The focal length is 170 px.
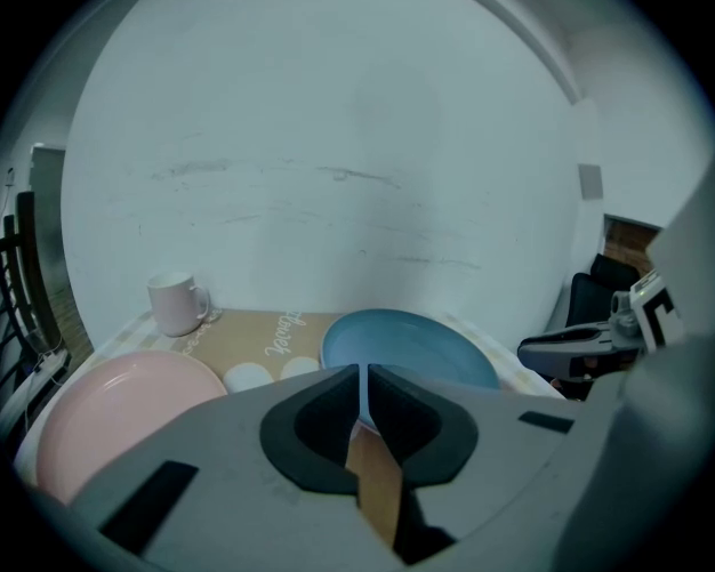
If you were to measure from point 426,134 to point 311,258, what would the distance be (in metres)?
0.36

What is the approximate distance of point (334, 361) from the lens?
211 millimetres

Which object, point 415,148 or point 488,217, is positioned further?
point 488,217

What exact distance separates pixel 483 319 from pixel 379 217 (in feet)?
1.66

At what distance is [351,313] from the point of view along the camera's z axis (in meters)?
0.29

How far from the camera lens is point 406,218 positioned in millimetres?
338

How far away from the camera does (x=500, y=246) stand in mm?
427

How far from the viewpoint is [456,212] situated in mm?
358

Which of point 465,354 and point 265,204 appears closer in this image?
point 465,354

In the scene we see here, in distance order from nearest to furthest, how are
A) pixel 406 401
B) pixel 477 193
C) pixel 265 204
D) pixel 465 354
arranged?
1. pixel 406 401
2. pixel 465 354
3. pixel 265 204
4. pixel 477 193

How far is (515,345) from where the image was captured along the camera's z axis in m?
0.68

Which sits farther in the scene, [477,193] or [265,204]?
[477,193]

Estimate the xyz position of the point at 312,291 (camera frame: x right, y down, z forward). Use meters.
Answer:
(-0.093, 0.012, 0.349)

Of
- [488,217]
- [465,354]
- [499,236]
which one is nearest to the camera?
[465,354]

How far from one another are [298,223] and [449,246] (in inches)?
13.60

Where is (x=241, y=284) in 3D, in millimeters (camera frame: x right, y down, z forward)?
(-235, -2, 311)

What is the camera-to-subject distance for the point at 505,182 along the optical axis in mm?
356

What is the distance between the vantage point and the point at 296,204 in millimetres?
286

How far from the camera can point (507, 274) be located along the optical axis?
1.565ft

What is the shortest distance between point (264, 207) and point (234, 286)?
0.17 metres

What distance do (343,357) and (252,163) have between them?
0.36 metres

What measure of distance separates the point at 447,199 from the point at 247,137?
16.88 inches

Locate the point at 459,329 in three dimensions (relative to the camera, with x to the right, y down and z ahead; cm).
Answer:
(24.5, 10.5, 37.1)
